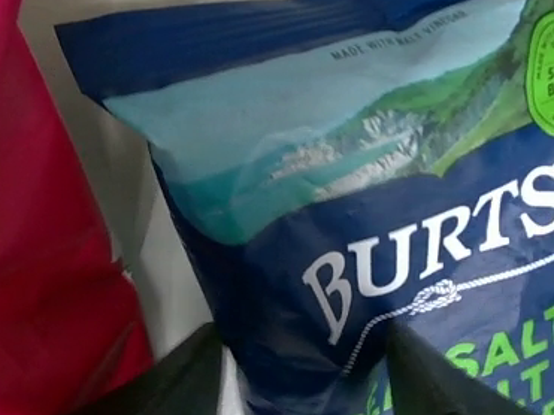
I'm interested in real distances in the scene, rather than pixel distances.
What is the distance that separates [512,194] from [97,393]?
0.101 metres

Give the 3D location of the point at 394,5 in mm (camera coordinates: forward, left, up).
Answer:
(126, -25, 43)

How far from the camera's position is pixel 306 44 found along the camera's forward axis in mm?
115

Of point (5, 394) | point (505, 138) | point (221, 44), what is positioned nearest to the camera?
point (5, 394)

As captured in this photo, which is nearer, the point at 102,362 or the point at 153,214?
the point at 102,362

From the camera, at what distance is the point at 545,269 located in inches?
5.85

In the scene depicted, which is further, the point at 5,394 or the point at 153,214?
the point at 153,214

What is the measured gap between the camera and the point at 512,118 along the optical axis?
0.132m

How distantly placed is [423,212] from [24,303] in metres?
0.080

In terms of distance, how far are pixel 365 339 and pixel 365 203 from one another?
1.27 inches

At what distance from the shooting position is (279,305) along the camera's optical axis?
11.6cm

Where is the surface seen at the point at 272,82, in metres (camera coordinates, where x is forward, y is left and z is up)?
(0.110, 0.001, 0.023)

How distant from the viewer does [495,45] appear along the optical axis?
0.128m

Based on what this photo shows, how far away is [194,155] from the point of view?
0.103 metres

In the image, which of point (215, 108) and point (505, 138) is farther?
point (505, 138)

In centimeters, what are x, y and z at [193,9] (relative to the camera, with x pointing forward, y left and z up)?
(11.2, 1.5, 3.6)

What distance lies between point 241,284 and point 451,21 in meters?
0.071

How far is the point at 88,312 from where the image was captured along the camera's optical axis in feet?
0.355

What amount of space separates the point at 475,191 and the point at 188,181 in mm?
67

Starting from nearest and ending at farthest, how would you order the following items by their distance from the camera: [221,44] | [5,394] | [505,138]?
[5,394], [221,44], [505,138]

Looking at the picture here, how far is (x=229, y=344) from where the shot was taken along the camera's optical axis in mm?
124

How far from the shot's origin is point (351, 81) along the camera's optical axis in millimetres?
114

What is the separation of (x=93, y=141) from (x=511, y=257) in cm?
10.1
